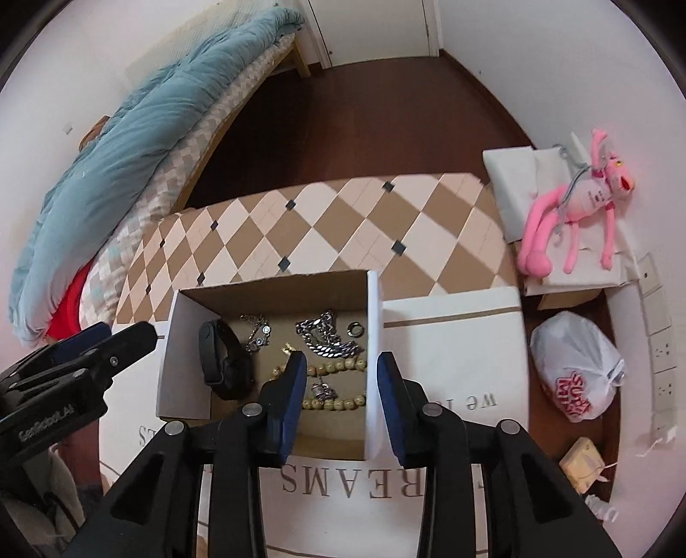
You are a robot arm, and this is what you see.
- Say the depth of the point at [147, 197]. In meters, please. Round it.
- 0.45 meters
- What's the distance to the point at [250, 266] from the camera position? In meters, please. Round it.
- 0.29 meters
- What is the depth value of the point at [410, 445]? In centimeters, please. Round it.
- 7 centimeters
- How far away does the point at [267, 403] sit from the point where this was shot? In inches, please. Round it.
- 3 inches
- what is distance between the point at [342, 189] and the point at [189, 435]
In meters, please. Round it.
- 0.29 meters
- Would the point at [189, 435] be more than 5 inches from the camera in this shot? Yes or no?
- No
